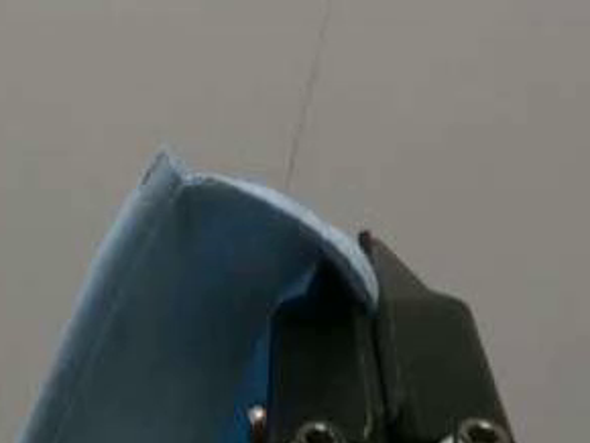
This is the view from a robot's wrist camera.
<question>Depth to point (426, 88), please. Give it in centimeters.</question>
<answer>Around 57.6 centimeters.</answer>
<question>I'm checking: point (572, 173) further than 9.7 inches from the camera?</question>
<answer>yes</answer>
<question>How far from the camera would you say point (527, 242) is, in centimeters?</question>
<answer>I'd estimate 52.2 centimeters.</answer>
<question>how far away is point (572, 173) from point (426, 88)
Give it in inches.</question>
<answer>~5.2 inches</answer>
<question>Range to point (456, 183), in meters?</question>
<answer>Looks like 0.552 meters.</answer>
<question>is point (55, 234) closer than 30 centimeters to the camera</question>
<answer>no</answer>
